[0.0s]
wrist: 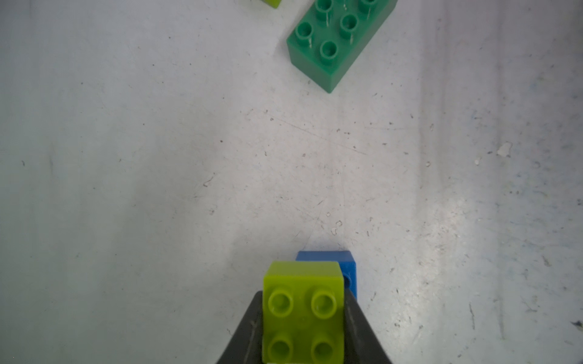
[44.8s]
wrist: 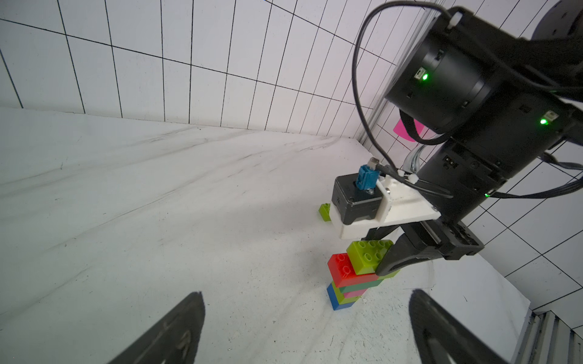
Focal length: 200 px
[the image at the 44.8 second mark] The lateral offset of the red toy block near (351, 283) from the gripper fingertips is 6.1cm right.
